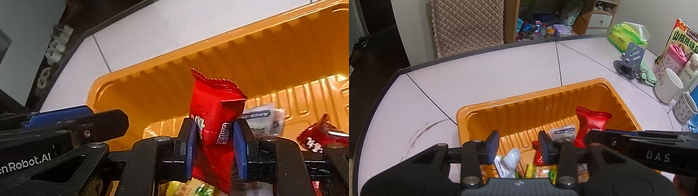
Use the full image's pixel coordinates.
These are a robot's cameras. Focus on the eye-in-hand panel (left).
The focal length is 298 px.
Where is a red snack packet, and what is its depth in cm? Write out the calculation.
Pixel: (214, 115)
Endpoints: (214, 187), (219, 79)
Size in the image = √((219 - 214)² + (187 - 79)²) = 108 px
Real size ≈ 5.5 cm
Depth = focal length × real size / size in the image = 298 × 5.5 / 108 = 15.2 cm
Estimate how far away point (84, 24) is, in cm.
236.3
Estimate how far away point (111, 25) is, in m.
0.51
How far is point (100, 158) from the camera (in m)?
0.08
